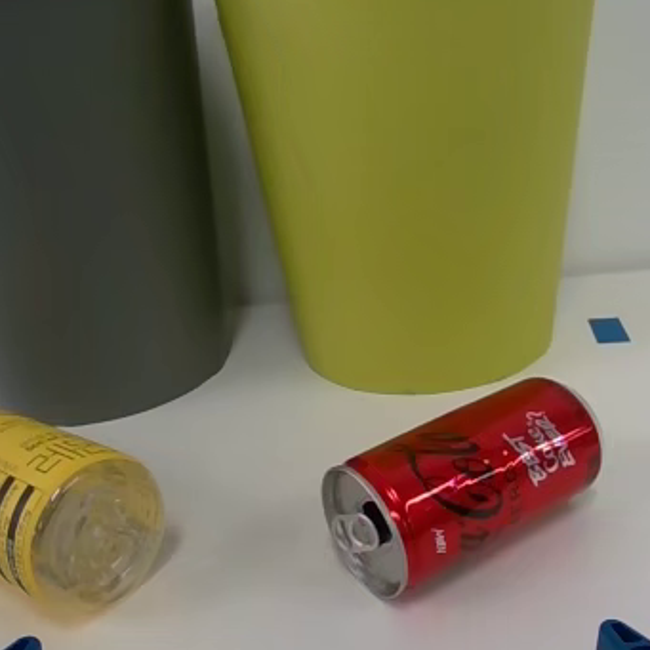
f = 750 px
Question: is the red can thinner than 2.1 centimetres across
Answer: nope

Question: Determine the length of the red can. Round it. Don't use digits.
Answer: eleven centimetres

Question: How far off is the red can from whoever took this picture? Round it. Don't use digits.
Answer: twenty-five centimetres

